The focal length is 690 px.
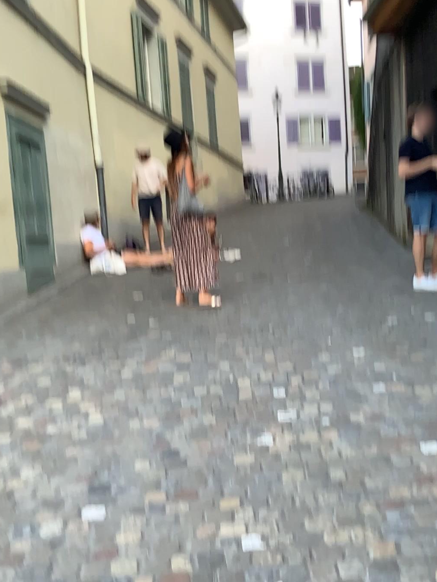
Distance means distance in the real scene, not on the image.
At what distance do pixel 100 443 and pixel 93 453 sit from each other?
0.35ft

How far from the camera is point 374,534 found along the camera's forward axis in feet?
7.91

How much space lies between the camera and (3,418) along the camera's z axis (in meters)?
3.75

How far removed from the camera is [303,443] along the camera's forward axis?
3.21m

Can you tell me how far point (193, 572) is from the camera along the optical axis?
7.38 feet

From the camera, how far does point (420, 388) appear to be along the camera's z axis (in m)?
3.78

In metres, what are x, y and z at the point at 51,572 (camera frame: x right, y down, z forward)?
(-0.56, 0.96, 2.30)

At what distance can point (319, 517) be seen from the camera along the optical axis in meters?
2.56

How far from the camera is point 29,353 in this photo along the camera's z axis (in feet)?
15.2

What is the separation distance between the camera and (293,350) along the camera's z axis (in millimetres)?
4477

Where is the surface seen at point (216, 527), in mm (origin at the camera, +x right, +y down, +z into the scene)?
(-8, 884, 2526)

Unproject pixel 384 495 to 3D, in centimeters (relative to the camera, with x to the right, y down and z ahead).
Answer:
(66, 82, 269)

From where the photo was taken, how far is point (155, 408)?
373cm
